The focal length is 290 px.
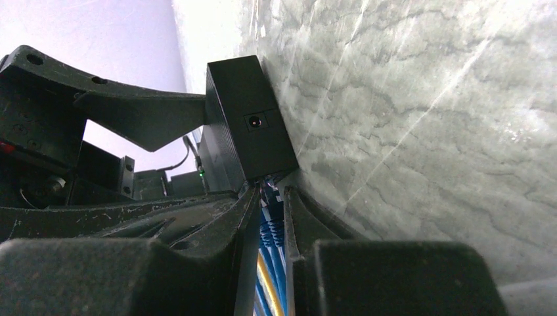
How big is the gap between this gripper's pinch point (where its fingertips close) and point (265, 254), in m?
0.040

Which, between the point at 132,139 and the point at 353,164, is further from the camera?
the point at 132,139

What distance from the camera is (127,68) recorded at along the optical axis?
608mm

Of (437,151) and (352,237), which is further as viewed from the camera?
(352,237)

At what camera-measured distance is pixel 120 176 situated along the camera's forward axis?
0.682ft

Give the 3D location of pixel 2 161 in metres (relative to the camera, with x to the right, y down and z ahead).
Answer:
(-0.150, 0.003, 0.151)

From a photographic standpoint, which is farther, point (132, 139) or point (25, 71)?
point (132, 139)

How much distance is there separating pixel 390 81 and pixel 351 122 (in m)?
0.022

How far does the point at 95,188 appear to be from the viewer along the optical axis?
0.176 metres

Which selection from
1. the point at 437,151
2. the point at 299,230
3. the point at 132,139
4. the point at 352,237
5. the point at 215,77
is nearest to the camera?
the point at 437,151

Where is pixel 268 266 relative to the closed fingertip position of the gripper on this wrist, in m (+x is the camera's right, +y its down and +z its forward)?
(-0.003, 0.045, 0.015)

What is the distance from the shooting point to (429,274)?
3.1 centimetres

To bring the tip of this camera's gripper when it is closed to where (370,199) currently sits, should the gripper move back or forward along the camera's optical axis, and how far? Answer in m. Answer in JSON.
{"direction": "back", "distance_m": 0.056}

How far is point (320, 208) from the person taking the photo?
0.128m

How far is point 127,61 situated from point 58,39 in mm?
118

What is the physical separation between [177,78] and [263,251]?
1.974 ft

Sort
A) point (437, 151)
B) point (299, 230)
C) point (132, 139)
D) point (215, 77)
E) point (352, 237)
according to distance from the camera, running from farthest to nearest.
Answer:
point (132, 139) > point (215, 77) > point (352, 237) > point (299, 230) > point (437, 151)

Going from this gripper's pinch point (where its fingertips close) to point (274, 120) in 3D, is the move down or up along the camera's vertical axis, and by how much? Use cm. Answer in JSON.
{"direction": "up", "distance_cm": 3.7}

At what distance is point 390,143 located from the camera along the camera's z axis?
0.261ft

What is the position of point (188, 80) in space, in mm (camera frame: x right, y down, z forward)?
(-192, -153, 572)

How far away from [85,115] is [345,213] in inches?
7.20

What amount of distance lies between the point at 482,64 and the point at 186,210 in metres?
0.133

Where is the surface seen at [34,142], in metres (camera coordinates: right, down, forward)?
(-0.137, -0.008, 0.155)

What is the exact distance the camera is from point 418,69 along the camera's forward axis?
2.60 inches

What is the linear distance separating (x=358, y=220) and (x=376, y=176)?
0.022 metres

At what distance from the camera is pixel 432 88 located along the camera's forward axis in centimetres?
6.4

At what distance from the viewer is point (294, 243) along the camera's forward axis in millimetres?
75
